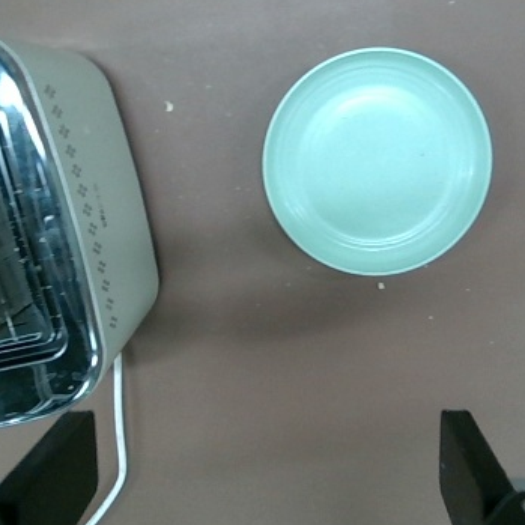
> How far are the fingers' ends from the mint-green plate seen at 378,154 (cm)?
38.1
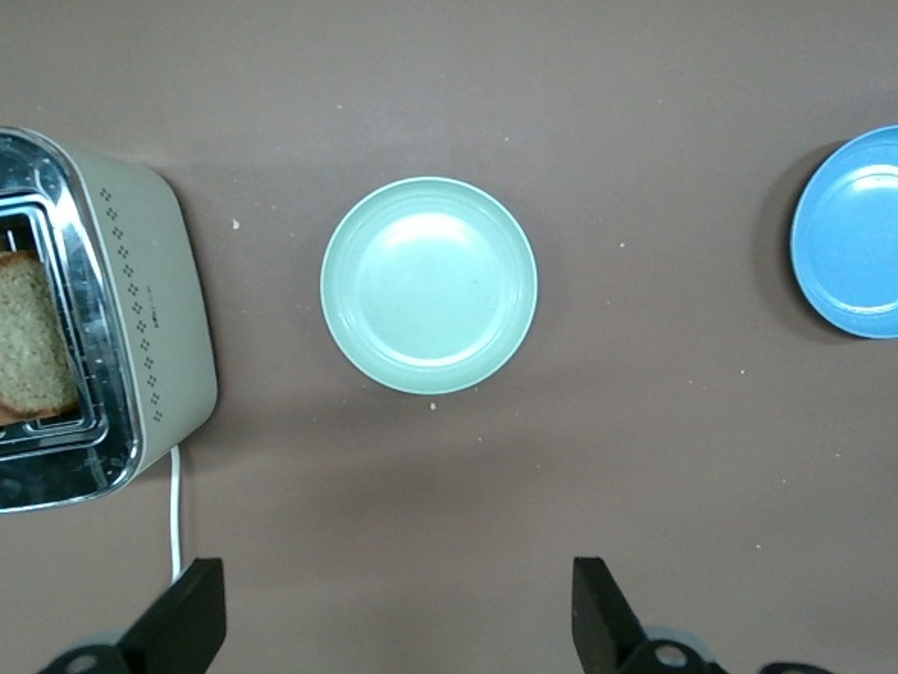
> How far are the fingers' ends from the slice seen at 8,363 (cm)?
32.0
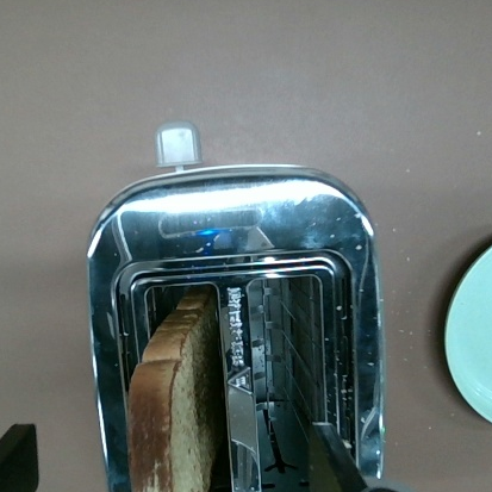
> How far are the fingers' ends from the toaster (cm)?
10.8
